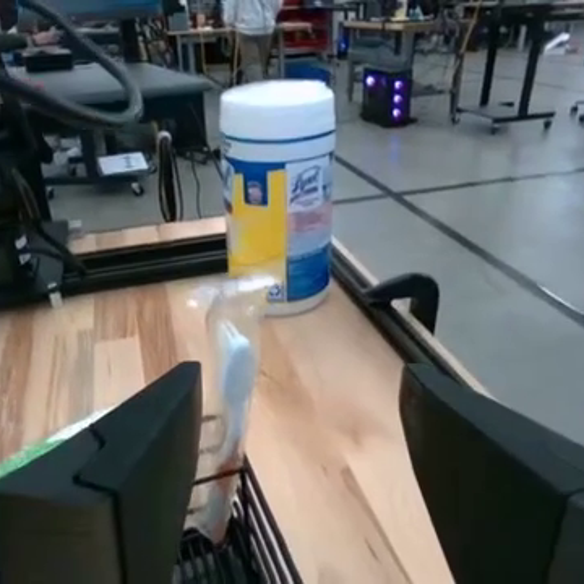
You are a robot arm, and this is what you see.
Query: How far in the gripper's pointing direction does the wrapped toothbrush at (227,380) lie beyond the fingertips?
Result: approx. 72 mm
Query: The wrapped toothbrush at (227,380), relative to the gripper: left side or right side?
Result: left
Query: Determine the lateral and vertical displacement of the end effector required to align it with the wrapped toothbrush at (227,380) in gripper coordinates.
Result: left 19 mm, down 40 mm
